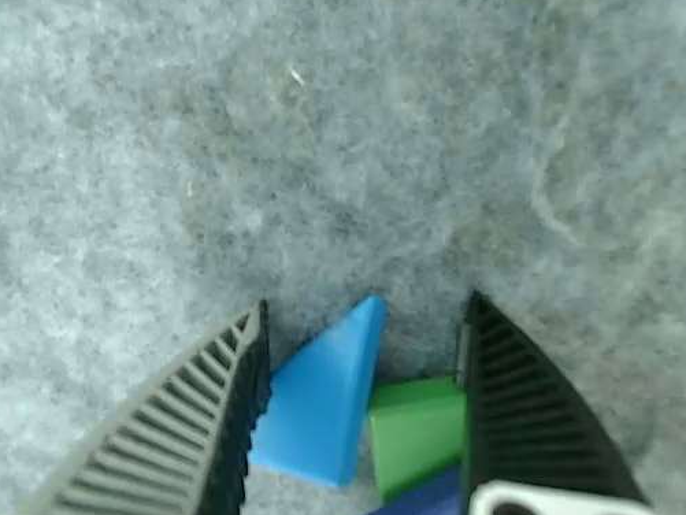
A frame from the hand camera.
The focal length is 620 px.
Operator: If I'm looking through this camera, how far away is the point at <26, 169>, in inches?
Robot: Roughly 4.2 in.
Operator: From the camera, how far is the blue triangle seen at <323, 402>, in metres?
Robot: Roughly 0.115 m.
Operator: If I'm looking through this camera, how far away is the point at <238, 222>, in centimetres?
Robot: Roughly 11.0 cm.
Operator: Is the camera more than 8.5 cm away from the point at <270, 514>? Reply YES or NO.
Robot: YES.
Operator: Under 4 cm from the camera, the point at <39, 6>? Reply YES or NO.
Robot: NO.
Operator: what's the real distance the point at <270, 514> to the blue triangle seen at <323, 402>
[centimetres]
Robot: Roughly 3.3 cm.
